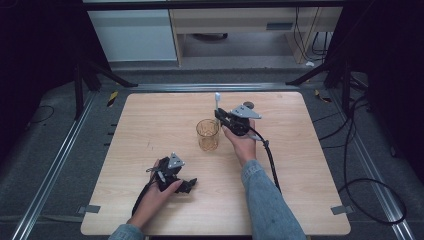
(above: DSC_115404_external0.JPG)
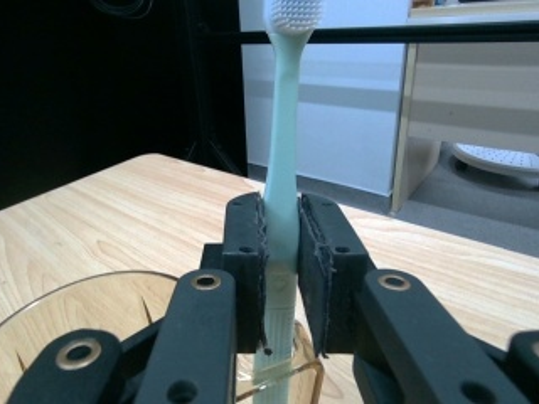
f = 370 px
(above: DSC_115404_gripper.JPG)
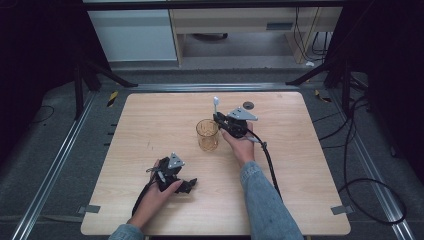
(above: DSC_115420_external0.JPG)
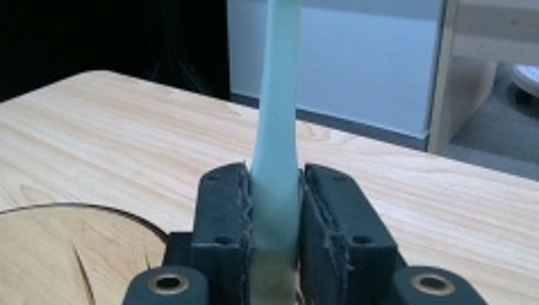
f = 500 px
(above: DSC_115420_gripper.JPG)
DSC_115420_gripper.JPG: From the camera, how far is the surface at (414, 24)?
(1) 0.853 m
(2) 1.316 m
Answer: (2) 1.316 m
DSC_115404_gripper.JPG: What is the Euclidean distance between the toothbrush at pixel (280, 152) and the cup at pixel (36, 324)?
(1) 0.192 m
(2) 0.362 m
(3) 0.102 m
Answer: (3) 0.102 m
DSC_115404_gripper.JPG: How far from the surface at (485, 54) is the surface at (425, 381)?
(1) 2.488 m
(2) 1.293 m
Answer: (2) 1.293 m
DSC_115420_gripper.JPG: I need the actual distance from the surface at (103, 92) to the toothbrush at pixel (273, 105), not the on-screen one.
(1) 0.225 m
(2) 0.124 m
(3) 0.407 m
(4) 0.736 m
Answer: (3) 0.407 m
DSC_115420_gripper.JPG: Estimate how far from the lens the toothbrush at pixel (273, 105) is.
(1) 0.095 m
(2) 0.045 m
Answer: (1) 0.095 m
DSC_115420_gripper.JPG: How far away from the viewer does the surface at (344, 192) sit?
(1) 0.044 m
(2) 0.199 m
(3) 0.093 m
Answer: (3) 0.093 m
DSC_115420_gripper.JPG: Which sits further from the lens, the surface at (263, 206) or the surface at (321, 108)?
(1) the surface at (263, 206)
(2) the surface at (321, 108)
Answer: (2) the surface at (321, 108)
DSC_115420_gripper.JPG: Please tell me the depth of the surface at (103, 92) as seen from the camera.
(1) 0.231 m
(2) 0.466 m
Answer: (2) 0.466 m
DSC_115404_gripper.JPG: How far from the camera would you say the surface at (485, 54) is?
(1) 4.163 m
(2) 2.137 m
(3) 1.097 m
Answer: (3) 1.097 m
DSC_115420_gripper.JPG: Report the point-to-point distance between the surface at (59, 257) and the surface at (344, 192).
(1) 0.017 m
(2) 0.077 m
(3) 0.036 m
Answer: (2) 0.077 m
